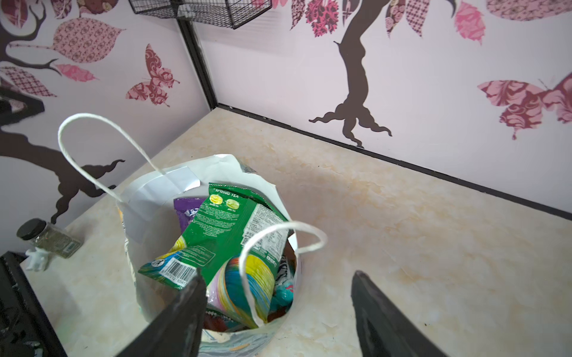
Hey, is the hand aimed at the green packet @ 225,228 to within about 2 inches? Answer yes or no.
Answer:
No
find the forward offset of the green packet @ 225,228 from the fingertips along the approach axis
Answer:
4.8 inches
